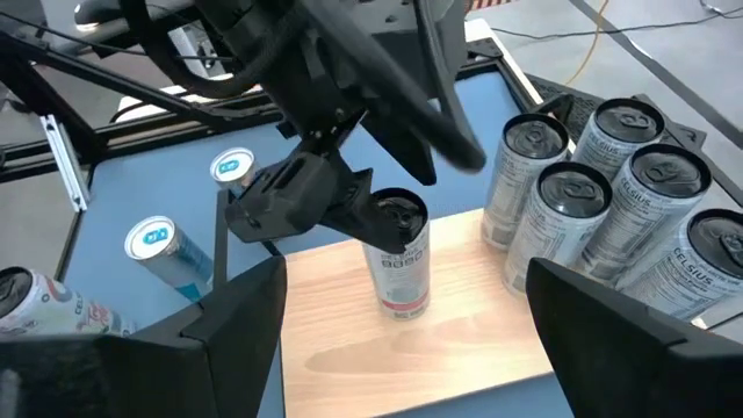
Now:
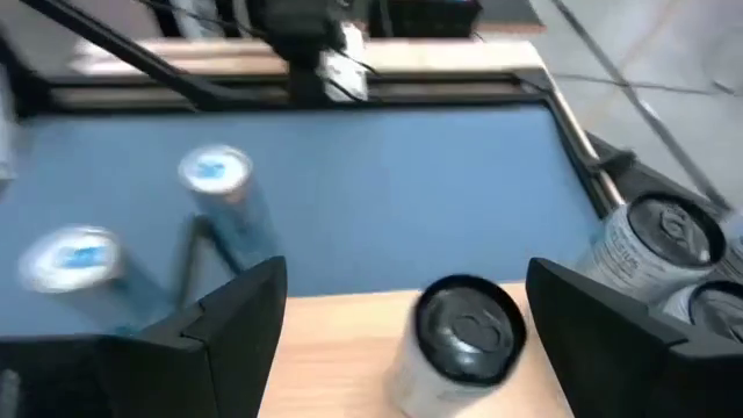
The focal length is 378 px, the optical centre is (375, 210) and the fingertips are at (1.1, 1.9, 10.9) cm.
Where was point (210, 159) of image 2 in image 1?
[228, 159]
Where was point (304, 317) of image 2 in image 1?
[313, 263]
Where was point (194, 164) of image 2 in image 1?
[218, 164]
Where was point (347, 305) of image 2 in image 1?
[341, 250]
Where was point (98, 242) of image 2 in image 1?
[162, 226]
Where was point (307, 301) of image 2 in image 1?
[312, 251]
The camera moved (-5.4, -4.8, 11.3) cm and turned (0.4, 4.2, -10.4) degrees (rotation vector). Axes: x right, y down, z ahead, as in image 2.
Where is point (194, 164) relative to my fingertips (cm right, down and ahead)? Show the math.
Same point in image 1: (218, 164)
Lens distortion: small
Without the rotation = (218, 164) rotated by (-0.4, -4.2, 10.4) degrees = (196, 134)
Parallax in y = 134 - 164 = -30 px
Pixels from centre = 134 - 210 = -76 px
Depth = (focal length * move down - pixels from centre * move ahead) / parallax = (378 * (-4.8) - (-76) * 11.3) / (-30) = (-1814.4 - (-858.8)) / (-30) = -955.6 / (-30) = 31.9 cm
Right of the camera = (x - centre x) * depth / focal length = (194 - 375) * 31.9 / 378 = -15.3 cm
Down from the camera = (y - centre y) * depth / focal length = (164 - 210) * 31.9 / 378 = -3.9 cm
Offset = (right, down, depth) - fingertips = (-15.3, -3.9, 31.9) - (1.1, 1.9, 10.9) = (-16.4, -5.8, 21.0) cm
If I closed now, would that point be between the fingertips? no
